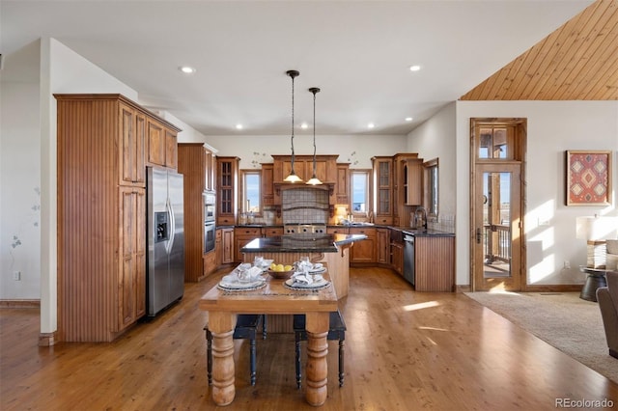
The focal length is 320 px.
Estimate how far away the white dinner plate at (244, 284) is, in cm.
230.1
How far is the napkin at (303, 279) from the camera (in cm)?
235.9
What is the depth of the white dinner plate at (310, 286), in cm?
232.2
